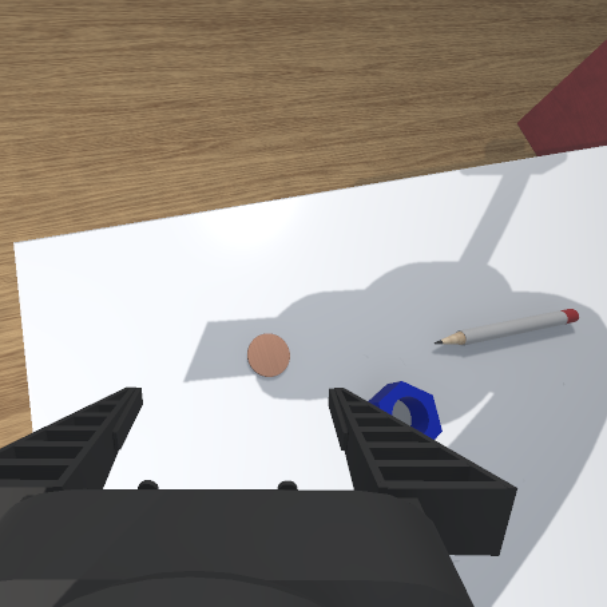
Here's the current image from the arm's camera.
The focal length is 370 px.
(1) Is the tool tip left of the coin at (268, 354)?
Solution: yes
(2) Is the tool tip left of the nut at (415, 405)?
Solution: yes
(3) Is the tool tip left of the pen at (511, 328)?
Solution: yes
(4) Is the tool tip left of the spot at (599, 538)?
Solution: yes
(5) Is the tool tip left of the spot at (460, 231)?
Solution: yes
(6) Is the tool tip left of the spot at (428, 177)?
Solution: yes
